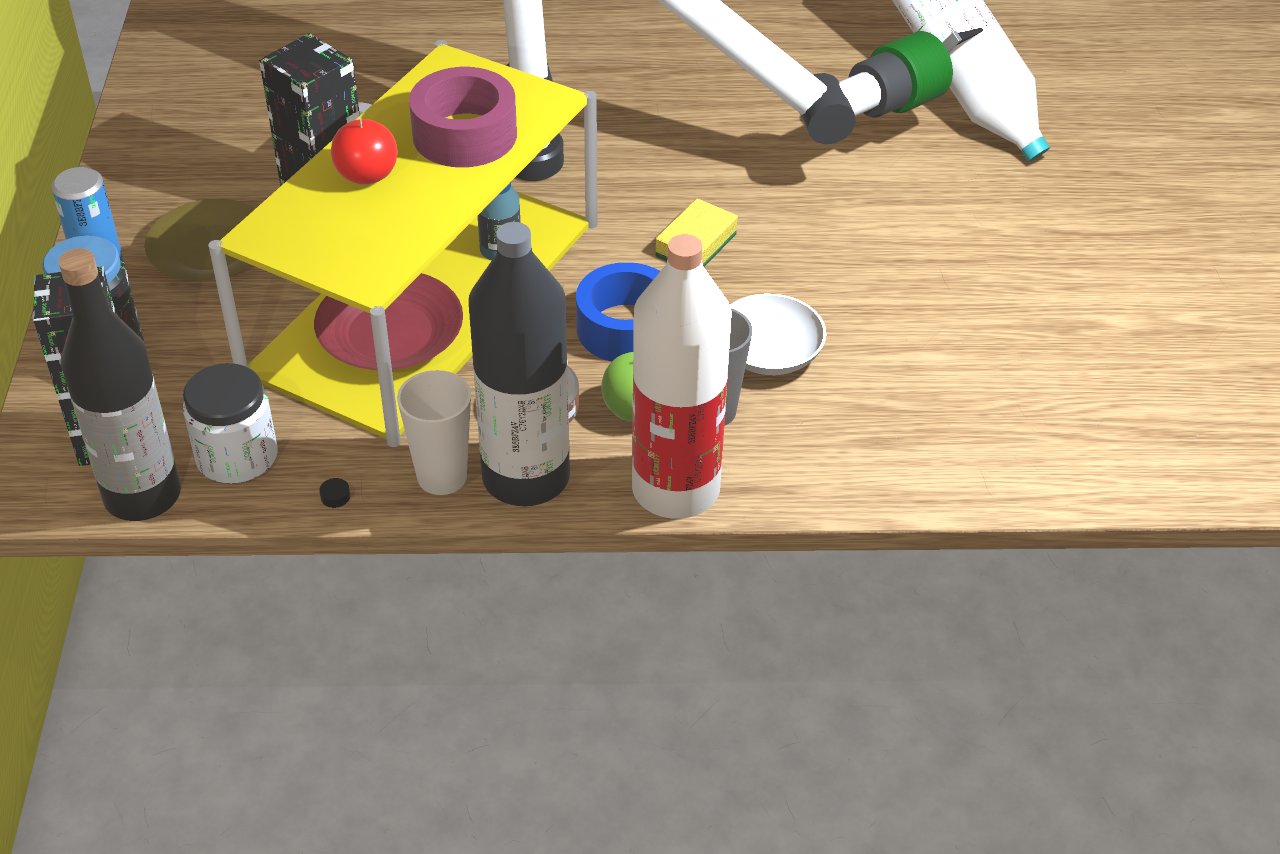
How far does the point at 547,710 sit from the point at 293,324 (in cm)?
67.4

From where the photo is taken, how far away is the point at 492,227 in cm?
197.5

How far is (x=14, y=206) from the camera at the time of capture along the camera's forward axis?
221.2 cm

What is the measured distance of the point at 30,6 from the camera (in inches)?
89.75

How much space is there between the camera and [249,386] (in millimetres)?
1743

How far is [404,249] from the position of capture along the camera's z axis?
1759 mm

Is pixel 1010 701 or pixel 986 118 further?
pixel 1010 701

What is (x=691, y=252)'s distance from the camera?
156.0cm

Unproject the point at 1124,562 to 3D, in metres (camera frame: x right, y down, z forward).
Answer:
(0.677, 0.189, 2.522)

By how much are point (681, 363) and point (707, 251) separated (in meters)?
0.424

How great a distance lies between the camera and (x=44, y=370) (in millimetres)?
1893

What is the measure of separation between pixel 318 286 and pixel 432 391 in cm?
14.8

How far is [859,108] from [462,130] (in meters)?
0.483

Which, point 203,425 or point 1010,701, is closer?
point 203,425

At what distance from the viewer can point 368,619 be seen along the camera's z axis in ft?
7.998

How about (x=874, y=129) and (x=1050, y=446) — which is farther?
(x=874, y=129)

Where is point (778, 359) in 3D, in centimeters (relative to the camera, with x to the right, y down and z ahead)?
(14.7, -7.2, 191.1)
